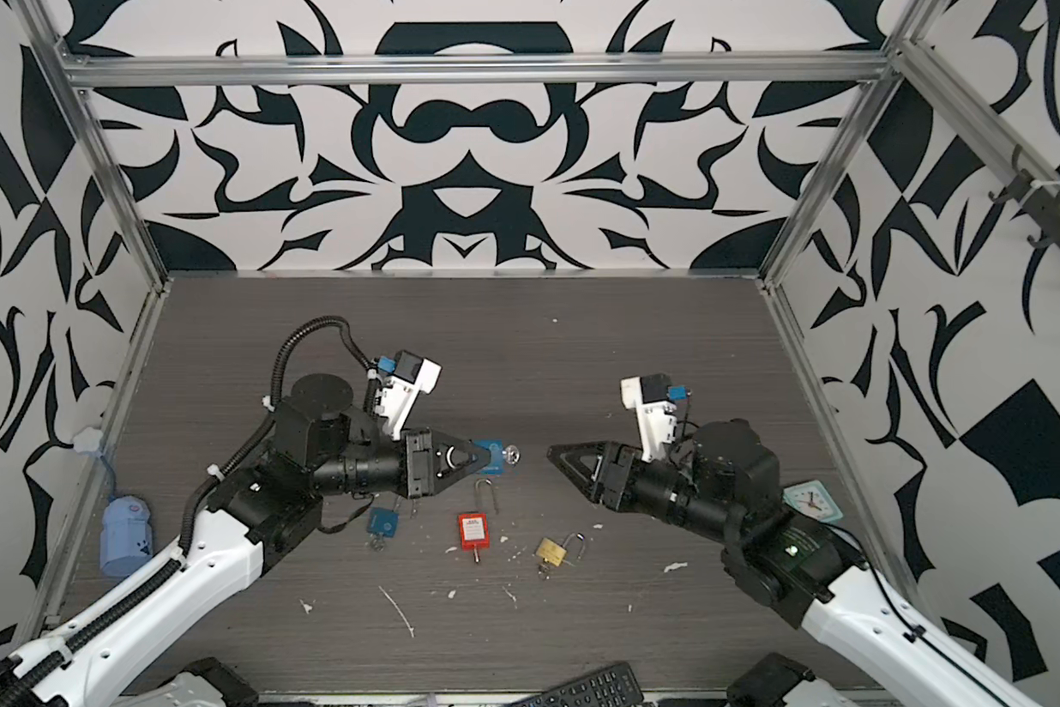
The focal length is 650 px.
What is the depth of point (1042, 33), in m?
0.731
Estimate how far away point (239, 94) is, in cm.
100.4
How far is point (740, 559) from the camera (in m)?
0.563
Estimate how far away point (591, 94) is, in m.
1.015
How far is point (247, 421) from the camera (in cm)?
59.1
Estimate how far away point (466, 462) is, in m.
0.692
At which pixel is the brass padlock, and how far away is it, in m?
(554, 552), 0.897 m
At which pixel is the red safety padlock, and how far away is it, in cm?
(473, 529), 90.3 cm
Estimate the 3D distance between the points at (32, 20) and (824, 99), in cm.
117.1
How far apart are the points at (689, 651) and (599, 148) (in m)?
0.765
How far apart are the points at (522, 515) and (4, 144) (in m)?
0.861
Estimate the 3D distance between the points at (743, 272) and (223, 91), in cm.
101.1
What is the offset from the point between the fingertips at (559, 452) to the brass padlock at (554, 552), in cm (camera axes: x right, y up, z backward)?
2.3, -16.5, -15.9
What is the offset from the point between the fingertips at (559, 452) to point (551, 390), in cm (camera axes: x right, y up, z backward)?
-2.0, 7.5, 6.2
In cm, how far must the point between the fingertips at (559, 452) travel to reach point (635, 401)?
10.8
